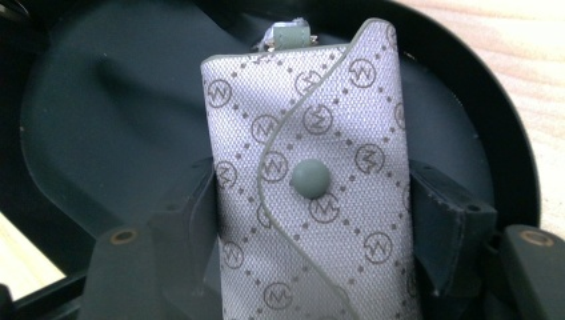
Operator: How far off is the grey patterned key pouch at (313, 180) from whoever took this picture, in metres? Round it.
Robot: 0.08
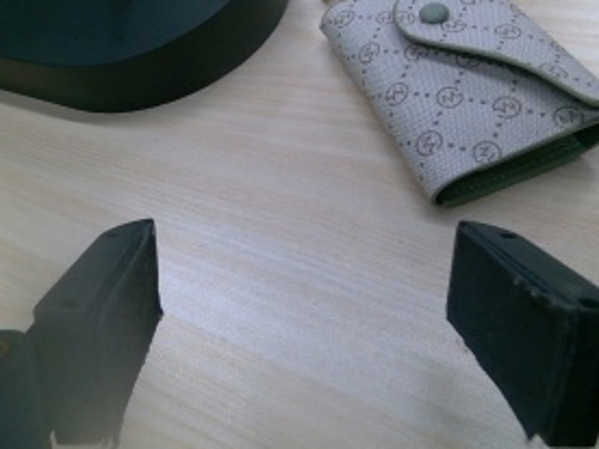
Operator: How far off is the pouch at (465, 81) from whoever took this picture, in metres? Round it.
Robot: 0.16
